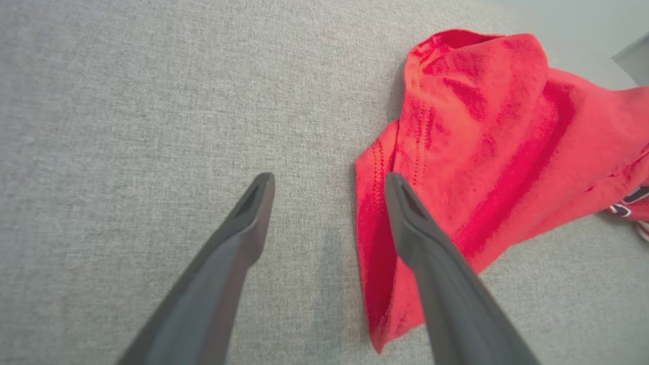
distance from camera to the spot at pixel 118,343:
103 mm
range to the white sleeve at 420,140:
Not in view
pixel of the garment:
487,146
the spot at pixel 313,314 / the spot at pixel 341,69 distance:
149 mm
